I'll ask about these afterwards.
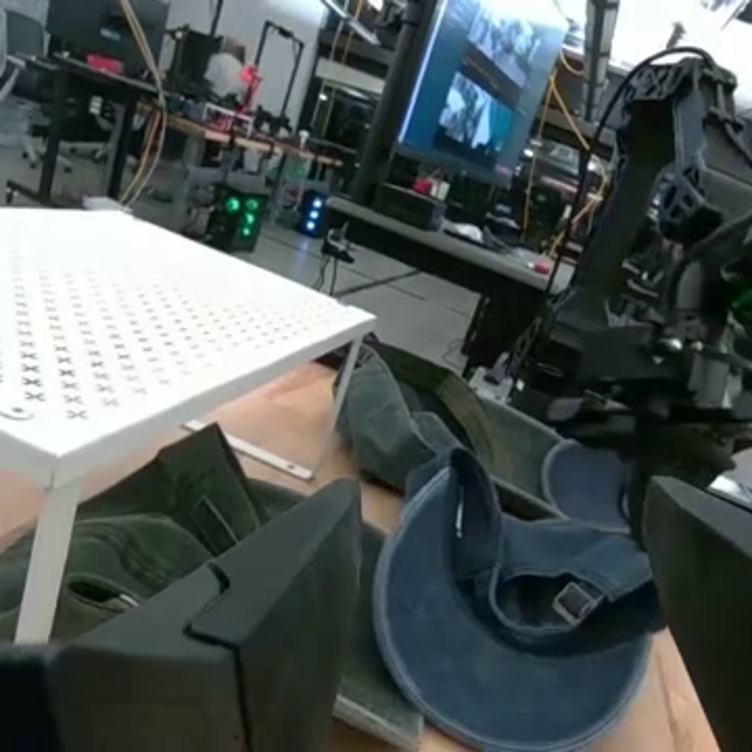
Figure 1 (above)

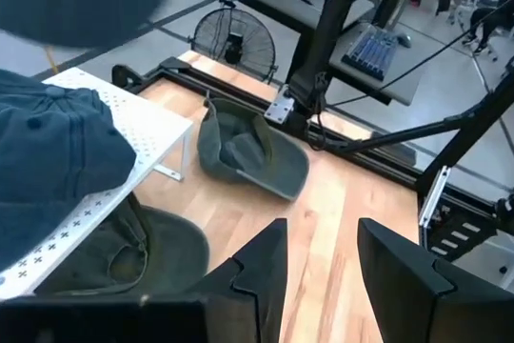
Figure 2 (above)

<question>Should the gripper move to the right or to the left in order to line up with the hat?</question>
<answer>left</answer>
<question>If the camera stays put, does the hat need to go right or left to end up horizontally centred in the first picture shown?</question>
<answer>left</answer>
